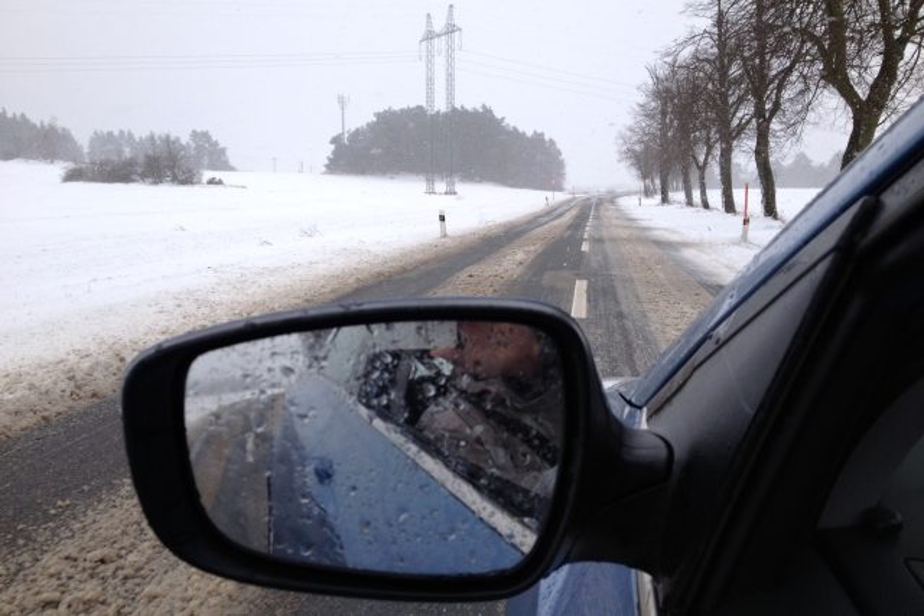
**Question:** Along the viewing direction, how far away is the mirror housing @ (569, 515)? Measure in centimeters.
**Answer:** 34.3 cm

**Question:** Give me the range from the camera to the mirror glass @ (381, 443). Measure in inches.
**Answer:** 14.0 in

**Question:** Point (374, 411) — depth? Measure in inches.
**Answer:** 14.0 in

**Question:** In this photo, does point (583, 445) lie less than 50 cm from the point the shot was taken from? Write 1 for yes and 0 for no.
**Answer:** 1

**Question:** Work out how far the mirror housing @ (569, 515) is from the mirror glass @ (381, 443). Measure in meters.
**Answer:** 0.090 m

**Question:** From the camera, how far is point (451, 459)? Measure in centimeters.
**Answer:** 35.4 cm

